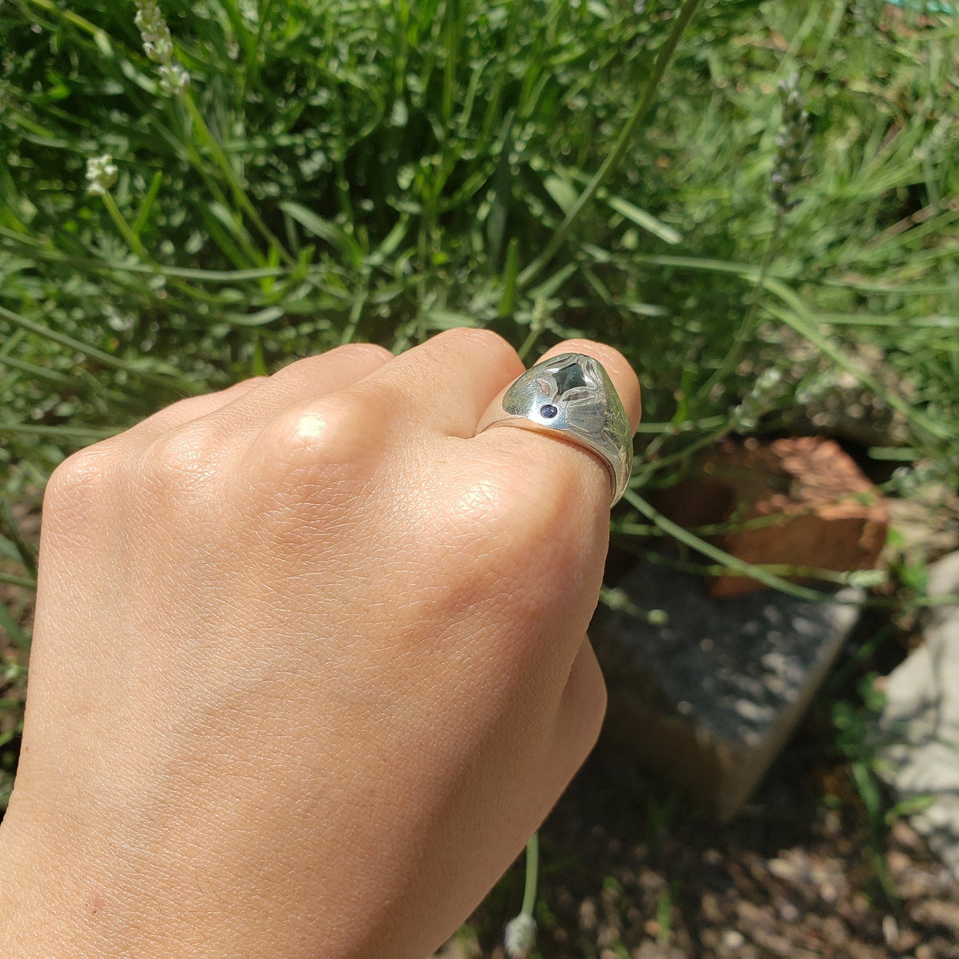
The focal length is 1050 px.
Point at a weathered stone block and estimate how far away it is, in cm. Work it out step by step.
Location: (713, 677)
Edges: (609, 702), (849, 633)
Size in the image = √((849 − 609)² + (702 − 633)²) = 250 px
Real size ≈ 9.3 cm
Depth = focal length × real size / size in the image = 1050 × 9.3 / 250 = 39.1 cm
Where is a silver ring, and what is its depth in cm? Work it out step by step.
Location: (571, 411)
Edges: (517, 379), (632, 447)
Size in the image = √((632 − 517)² + (447 − 379)²) = 134 px
Real size ≈ 2.1 cm
Depth = focal length × real size / size in the image = 1050 × 2.1 / 134 = 16.5 cm
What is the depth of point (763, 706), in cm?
38.2
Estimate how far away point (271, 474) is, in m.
0.160
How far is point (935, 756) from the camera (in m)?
0.400
